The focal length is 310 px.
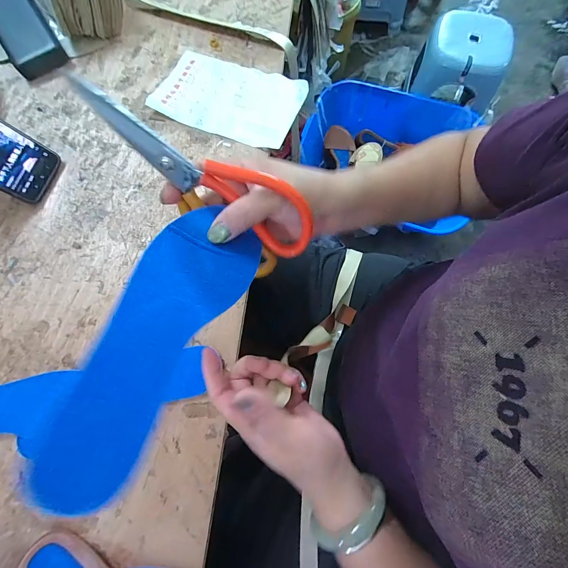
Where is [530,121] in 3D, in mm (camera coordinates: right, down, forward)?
(201, -133, 252)

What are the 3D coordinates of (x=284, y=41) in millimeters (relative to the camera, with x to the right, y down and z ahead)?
(0, -378, 481)

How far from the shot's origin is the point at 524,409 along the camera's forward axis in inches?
6.45

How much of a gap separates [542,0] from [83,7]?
1.95 meters

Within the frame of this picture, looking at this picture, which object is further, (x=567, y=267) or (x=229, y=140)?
(x=229, y=140)

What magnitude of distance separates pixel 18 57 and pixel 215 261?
0.53m

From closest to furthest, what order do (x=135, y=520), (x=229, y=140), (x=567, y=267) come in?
(x=567, y=267)
(x=135, y=520)
(x=229, y=140)

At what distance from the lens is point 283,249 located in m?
0.27

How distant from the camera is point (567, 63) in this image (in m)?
1.20

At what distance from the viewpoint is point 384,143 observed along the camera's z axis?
1.10 metres

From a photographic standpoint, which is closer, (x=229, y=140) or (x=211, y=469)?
(x=211, y=469)

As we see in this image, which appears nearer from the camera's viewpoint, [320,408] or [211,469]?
[211,469]

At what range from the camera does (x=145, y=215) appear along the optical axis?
0.40 meters

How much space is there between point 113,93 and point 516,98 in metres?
1.57

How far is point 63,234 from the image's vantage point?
396 millimetres

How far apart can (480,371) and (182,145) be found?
43.7cm

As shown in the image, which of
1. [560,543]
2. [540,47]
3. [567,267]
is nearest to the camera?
[560,543]

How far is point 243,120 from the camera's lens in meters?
0.44

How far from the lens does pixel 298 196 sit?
0.24 m

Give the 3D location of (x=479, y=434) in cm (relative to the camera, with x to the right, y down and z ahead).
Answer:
(11.1, 8.5, 17.5)

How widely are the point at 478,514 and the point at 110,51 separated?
69.6 cm

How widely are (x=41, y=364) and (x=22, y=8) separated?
0.54 meters

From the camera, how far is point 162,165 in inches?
8.92
